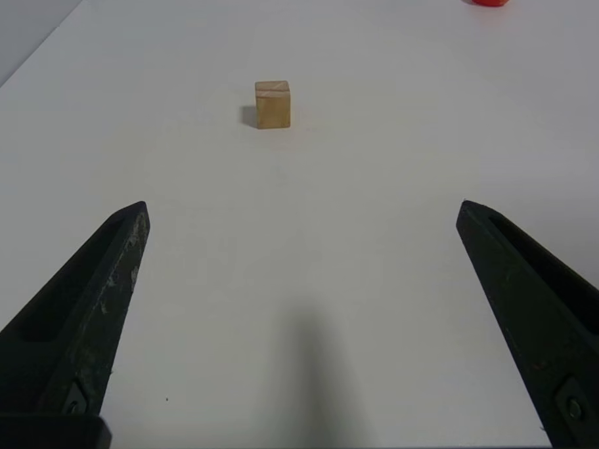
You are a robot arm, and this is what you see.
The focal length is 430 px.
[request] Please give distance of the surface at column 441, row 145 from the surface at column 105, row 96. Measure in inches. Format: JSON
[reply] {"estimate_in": 10.7}
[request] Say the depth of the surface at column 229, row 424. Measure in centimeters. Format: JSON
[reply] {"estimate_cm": 17.5}
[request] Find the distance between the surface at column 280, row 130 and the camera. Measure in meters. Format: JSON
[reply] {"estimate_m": 0.313}
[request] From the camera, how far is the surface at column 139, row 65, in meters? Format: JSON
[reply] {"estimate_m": 0.380}
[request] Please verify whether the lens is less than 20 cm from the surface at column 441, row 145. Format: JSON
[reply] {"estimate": false}
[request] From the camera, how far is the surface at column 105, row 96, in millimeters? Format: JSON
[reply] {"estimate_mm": 344}
